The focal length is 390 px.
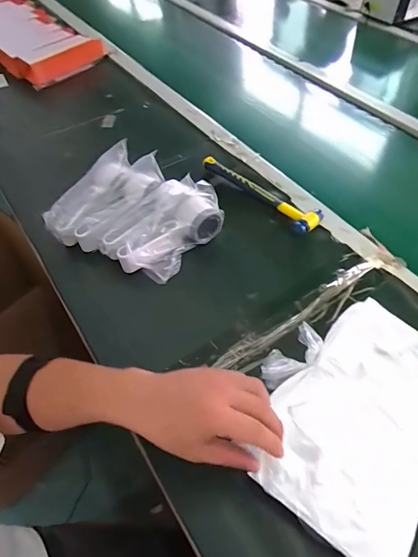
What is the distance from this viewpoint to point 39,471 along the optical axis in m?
1.073

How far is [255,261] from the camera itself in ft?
2.024

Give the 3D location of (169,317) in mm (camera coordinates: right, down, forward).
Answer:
(-56, 55, 545)

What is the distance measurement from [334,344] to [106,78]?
2.843 ft

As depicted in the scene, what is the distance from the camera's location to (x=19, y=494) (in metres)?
1.046

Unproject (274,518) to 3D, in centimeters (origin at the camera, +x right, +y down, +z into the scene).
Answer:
(6.6, 24.1, 38.8)

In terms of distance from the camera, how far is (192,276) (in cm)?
58.9

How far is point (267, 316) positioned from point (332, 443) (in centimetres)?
19.5

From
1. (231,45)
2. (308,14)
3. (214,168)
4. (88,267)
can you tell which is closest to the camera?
(88,267)

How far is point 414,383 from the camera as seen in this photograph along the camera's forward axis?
40.6cm

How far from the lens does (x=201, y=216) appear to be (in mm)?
577

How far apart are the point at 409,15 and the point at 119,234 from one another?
1.099m

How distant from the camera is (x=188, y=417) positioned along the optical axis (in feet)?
1.070

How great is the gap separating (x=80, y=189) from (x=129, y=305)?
8.33 inches

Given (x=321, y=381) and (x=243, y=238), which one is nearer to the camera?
(x=321, y=381)

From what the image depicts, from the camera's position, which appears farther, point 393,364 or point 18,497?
point 18,497

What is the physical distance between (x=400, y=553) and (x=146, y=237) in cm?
45.5

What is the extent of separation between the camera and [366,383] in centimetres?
41.0

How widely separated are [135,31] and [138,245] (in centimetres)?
135.0

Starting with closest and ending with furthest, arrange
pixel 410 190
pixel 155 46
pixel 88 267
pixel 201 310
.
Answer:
pixel 201 310 < pixel 88 267 < pixel 410 190 < pixel 155 46

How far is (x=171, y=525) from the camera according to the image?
54.1 cm

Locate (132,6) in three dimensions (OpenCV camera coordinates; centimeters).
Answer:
(-37.8, -134.0, 190.1)

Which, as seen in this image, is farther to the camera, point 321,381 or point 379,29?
point 379,29
